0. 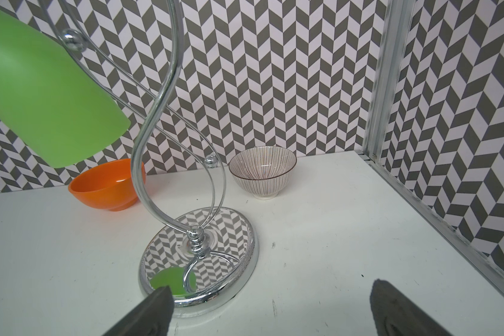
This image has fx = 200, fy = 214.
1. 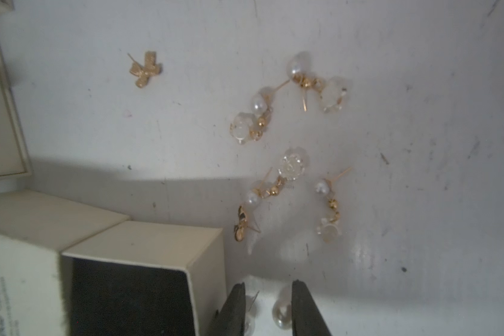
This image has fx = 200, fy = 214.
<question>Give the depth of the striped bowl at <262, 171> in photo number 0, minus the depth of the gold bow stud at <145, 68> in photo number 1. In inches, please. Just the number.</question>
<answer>12.5</answer>
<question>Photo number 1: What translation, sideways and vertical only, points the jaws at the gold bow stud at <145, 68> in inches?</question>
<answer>2.2 to the left / 3.4 up</answer>
